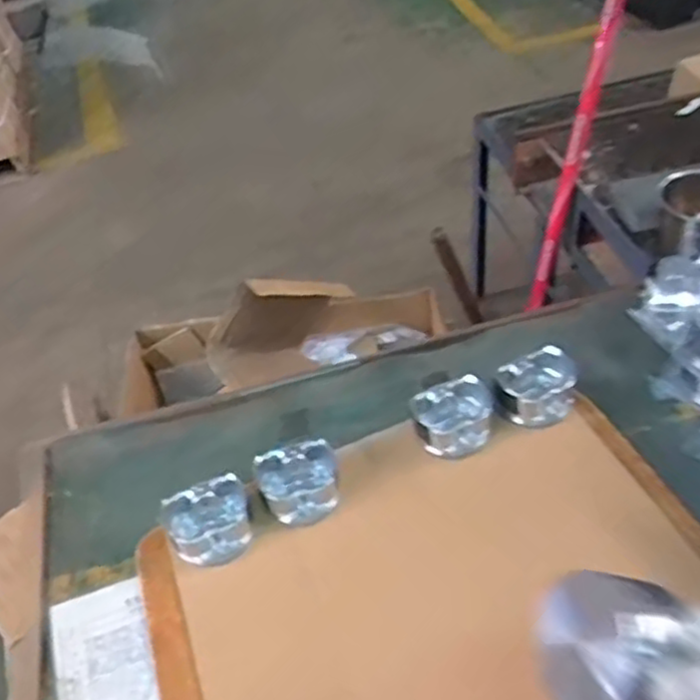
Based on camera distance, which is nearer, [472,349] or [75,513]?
[75,513]

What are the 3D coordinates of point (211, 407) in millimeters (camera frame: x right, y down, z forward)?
(-156, 65, 827)

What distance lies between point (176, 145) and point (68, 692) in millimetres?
1820

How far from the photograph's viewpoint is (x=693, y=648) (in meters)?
0.40

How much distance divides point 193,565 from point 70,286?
5.001 feet

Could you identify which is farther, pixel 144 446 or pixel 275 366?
pixel 275 366

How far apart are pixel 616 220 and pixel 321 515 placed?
59.0 cm

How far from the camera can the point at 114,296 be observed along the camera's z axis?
6.877ft

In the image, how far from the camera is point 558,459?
74.8 centimetres

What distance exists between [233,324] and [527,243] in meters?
0.62

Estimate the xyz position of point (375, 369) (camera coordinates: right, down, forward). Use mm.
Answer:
(30, 23, 859)

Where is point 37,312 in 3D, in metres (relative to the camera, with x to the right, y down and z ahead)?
(-0.852, -0.102, 2.002)

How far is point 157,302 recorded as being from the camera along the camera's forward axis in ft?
7.09

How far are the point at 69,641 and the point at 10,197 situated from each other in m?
2.12

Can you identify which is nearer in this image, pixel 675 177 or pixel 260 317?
pixel 675 177

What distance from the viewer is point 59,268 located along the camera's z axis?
205.3 cm

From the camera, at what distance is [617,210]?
101.4 centimetres

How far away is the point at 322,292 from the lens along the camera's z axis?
4.055 feet

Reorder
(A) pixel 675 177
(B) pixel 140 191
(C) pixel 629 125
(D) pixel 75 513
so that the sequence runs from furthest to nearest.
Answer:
(B) pixel 140 191
(C) pixel 629 125
(A) pixel 675 177
(D) pixel 75 513

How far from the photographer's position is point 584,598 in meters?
0.42

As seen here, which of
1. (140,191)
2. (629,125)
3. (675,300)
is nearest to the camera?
(675,300)

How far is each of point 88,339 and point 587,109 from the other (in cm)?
150.6

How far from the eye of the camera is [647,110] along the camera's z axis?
1156 mm
